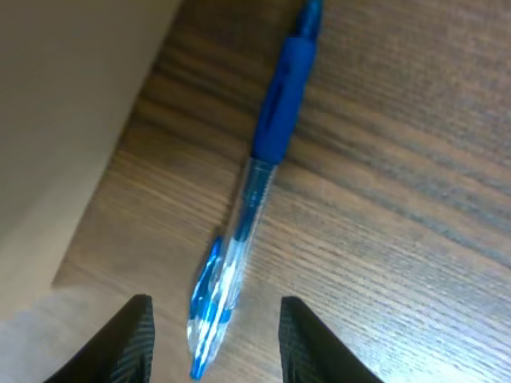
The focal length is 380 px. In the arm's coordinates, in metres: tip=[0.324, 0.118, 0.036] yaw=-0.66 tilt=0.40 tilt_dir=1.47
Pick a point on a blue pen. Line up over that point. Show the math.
Blue pen: pixel (222, 274)
Where the gripper would land: (244, 259)
Offset right in the image ~ -0.008 m
Offset up in the image ~ -0.006 m
Image right, in the arm's axes = (cos(yaw), sin(yaw)) = (cos(-0.66), sin(-0.66)) = (0.790, -0.613)
Image up, in the arm's axes = (-sin(yaw), cos(yaw)) = (0.613, 0.790)
Move = offset right * image right + offset up * image up = -0.008 * (0.790, -0.613) + (-0.006) * (0.613, 0.790) = (-0.010, 0.000) m
Target = tip + move = (0.324, 0.118) + (-0.010, 0.000) = (0.314, 0.118) m
Distance to move = sqrt((-0.010)**2 + 0.000**2) = 0.010 m
Already lined up (within 0.02 m)? 0.010 < 0.02, so yes
